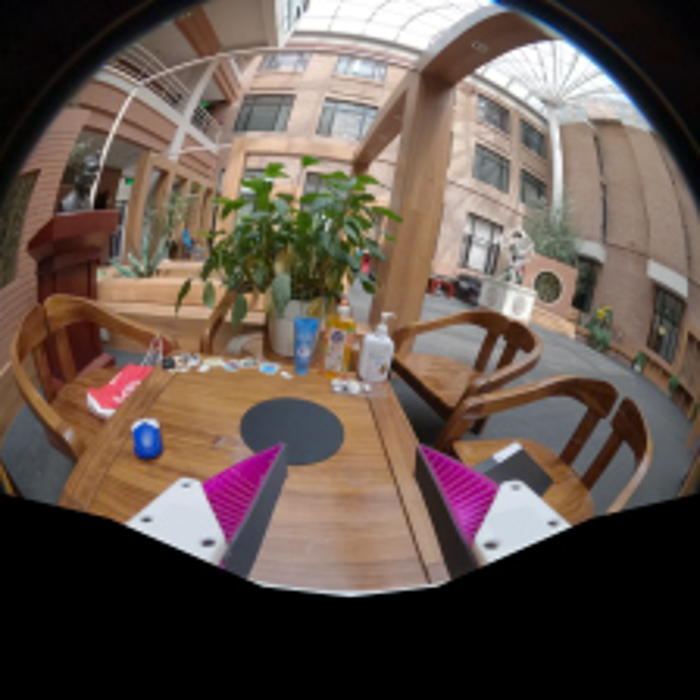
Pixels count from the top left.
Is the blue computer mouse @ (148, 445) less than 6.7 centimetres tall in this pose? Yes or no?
Yes
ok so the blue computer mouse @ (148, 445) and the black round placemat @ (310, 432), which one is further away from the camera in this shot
The black round placemat is deeper.
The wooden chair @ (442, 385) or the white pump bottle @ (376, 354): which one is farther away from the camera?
The wooden chair, I'd say.
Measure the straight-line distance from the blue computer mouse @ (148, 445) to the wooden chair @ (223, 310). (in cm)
They're about 90.9 centimetres apart.
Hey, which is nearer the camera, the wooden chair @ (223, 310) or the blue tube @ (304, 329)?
The blue tube is closest.
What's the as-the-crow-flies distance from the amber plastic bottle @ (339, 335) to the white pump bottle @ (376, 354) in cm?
Best guess: 11.9 centimetres.
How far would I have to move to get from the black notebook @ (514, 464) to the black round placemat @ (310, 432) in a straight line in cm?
It's about 65.7 centimetres.
